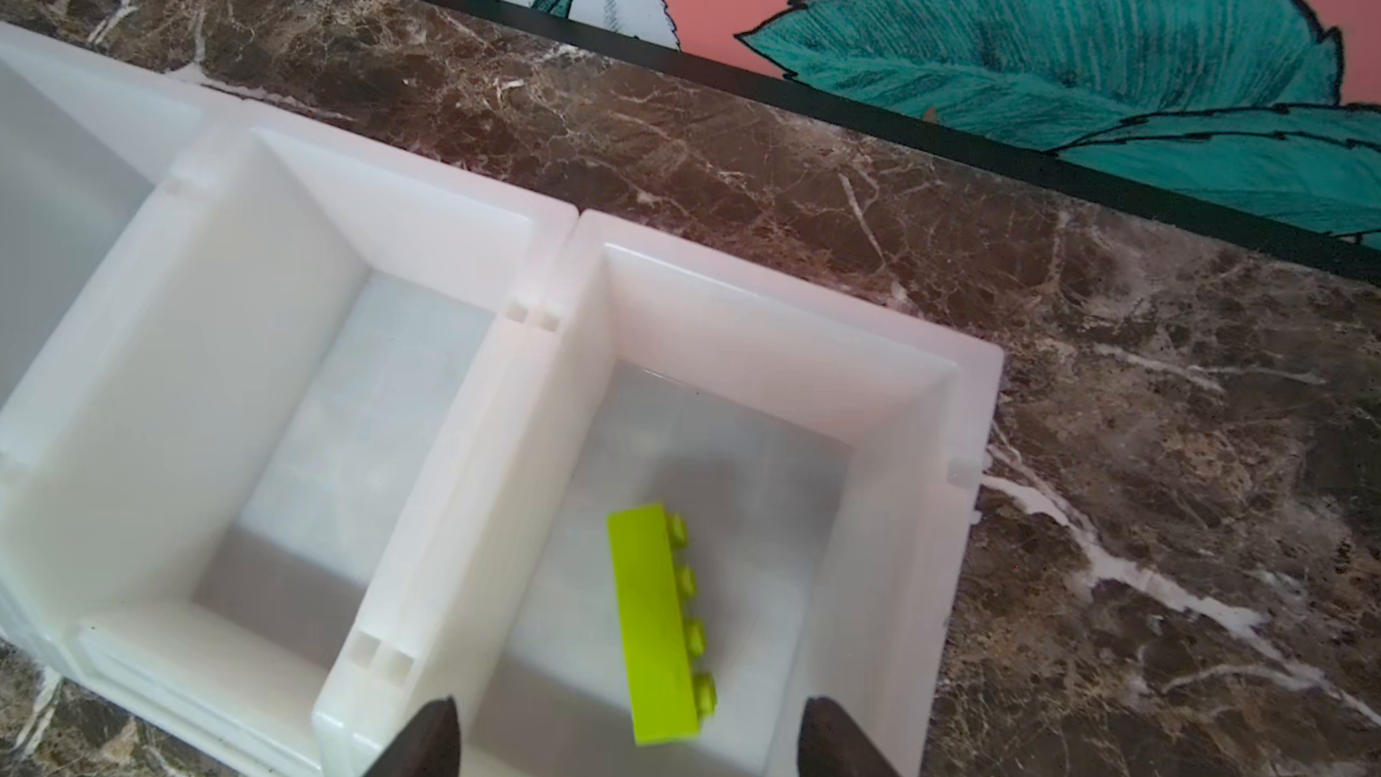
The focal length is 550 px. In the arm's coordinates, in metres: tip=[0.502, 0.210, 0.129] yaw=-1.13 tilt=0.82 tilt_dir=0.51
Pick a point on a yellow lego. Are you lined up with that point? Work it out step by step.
Yellow lego: pixel (660, 637)
Spot straight below the gripper: (638, 685)
Error right in the picture: about 0.008 m
Error up in the picture: about 0.014 m
Picture right, in the arm's axes = (cos(yaw), sin(yaw)) = (cos(-1.13), sin(-1.13)) = (0.427, -0.904)
Picture up, in the arm's axes = (-sin(yaw), cos(yaw)) = (0.904, 0.427)
Move = error right * picture right + error up * picture up = 0.008 * (0.427, -0.904) + 0.014 * (0.904, 0.427) = (0.016, -0.001) m
Goal = tip + move = (0.502, 0.210) + (0.016, -0.001) = (0.518, 0.209) m
Distance to move = sqrt(0.016^2 + (-0.001)^2) = 0.016 m
Lined up (within 0.02 m)? 0.016 < 0.02, so yes
